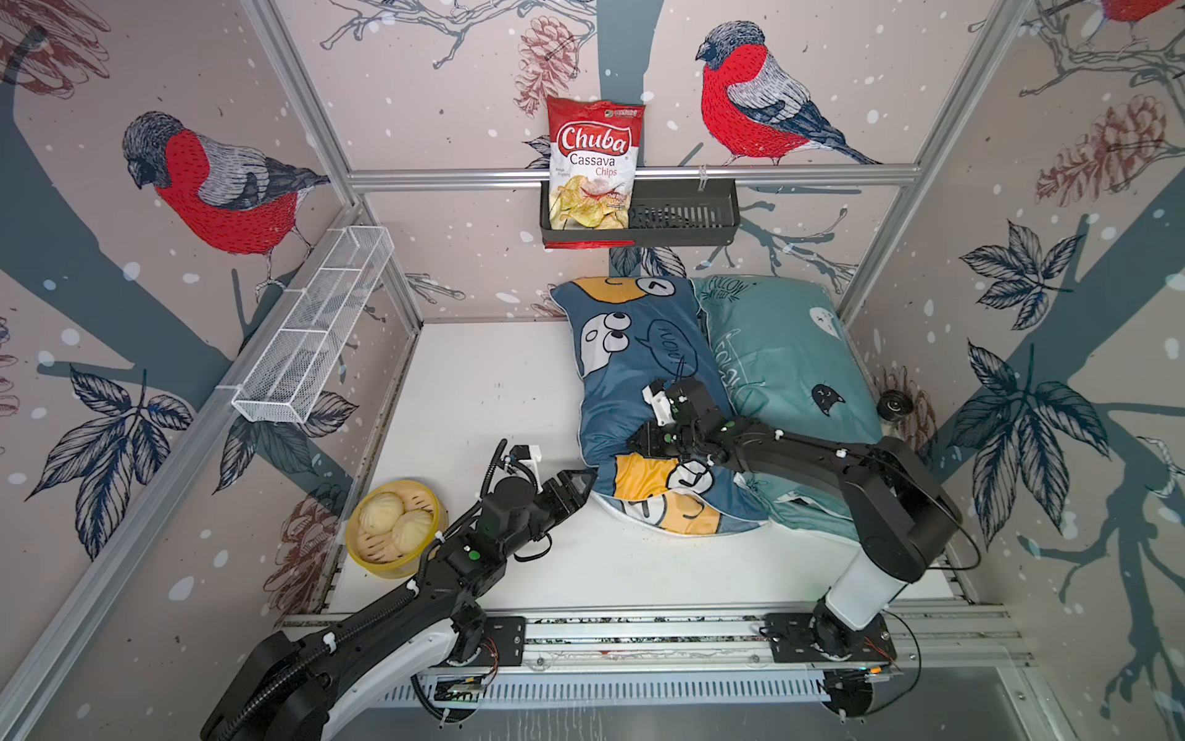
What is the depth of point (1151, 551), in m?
0.558
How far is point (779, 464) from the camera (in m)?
0.593
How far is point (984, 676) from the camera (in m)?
0.751
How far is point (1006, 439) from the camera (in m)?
0.757
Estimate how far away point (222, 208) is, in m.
0.680
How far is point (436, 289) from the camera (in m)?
1.204
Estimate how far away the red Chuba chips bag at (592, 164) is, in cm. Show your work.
True size ≈ 23.8 cm
Edge pixels: (588, 229), (596, 99)
Size in pixels = sqrt((596 - 588)^2 + (229 - 99)^2) = 130 px
Focal length ≈ 450 px
Distance = focal length * true size / size in pixels = 450 * 23.8 / 130 = 82.4 cm
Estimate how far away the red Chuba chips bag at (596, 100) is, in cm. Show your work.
True size ≈ 19.0 cm
Edge pixels: (546, 96), (646, 104)
Size in pixels = sqrt((646 - 546)^2 + (104 - 96)^2) = 100 px
Distance = focal length * true size / size in pixels = 450 * 19.0 / 100 = 85.5 cm
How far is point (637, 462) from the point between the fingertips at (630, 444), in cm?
4.5
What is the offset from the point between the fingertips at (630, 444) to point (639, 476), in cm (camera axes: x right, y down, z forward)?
1.5, 5.3, -4.1
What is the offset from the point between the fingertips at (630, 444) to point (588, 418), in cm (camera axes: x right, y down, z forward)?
-8.5, -4.5, 4.0
